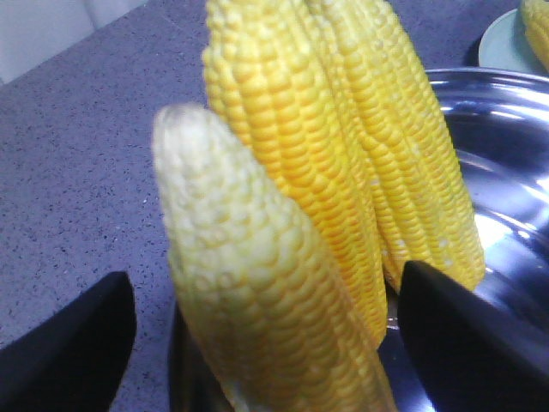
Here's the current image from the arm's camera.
- Find the distance between point (44, 360) and the camera. Answer in m.
= 0.076
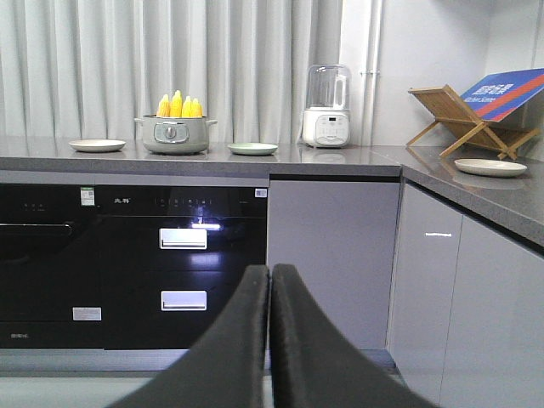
- Find the distance between point (437, 136) and the camera. Answer in m.
= 2.074
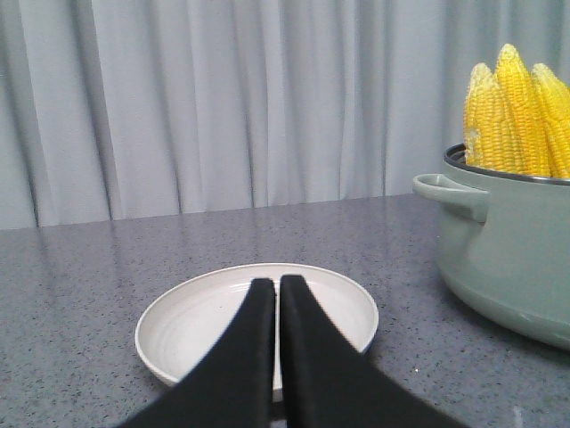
- Find the distance between point (284, 307) and the camera. Answer in m.
= 0.099
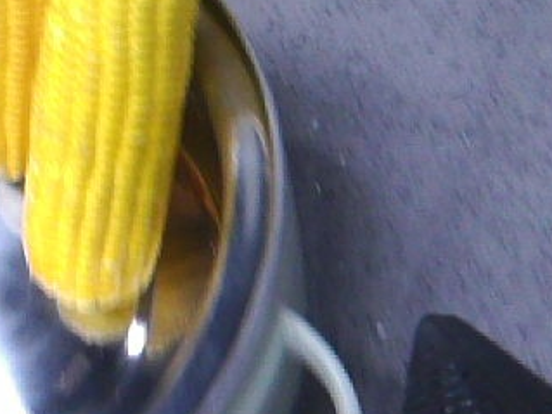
- Find the distance between point (457, 213) and the camera. Answer in m.
= 0.389
